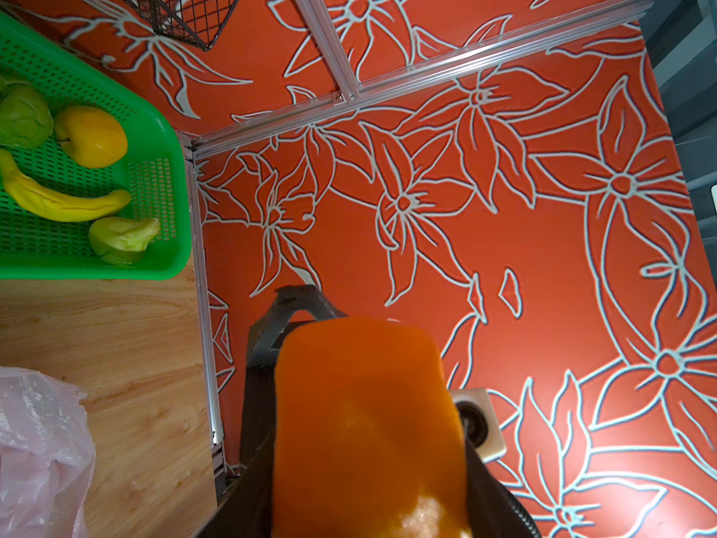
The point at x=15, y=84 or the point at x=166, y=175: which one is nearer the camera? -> point at x=15, y=84
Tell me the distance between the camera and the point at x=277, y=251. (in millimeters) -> 697
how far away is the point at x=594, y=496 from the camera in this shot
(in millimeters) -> 522
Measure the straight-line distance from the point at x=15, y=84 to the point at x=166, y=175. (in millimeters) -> 187
